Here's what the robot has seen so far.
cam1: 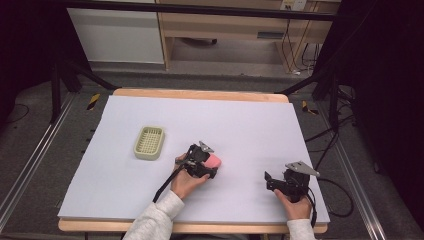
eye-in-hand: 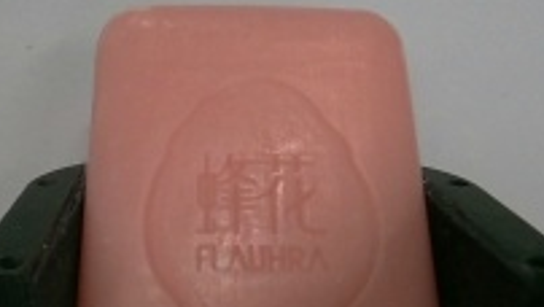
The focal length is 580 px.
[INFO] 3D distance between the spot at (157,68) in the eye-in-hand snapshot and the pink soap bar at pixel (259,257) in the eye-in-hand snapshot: 30 millimetres
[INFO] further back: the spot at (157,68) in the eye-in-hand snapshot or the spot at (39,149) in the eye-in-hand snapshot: the spot at (39,149) in the eye-in-hand snapshot
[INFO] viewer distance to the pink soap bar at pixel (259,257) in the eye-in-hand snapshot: 75 millimetres
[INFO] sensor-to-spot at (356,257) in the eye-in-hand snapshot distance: 77 millimetres
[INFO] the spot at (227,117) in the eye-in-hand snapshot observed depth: 81 millimetres
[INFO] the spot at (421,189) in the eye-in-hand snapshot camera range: 88 millimetres
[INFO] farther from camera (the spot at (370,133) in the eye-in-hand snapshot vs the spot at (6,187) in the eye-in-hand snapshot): the spot at (6,187) in the eye-in-hand snapshot
